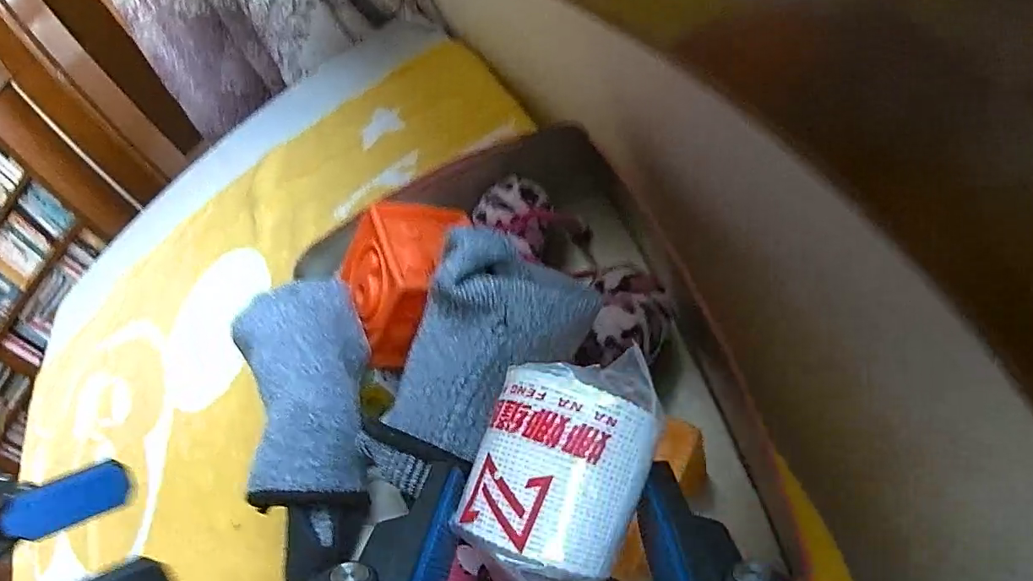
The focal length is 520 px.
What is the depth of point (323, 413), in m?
0.156
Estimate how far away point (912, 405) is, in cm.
12.2
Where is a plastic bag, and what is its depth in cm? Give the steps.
Position in the image: (568, 442)
Edges: (465, 487), (631, 518)
Apparent span = sqrt((631 - 465)**2 + (518 - 487)**2) = 169 px
Physical span ~ 3.4 cm
Distance from the camera = focal length * physical span / apparent span = 520 * 3.4 / 169 = 10.5 cm
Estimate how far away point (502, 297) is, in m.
0.145
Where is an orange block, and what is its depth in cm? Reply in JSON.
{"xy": [390, 259], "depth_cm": 19.2}
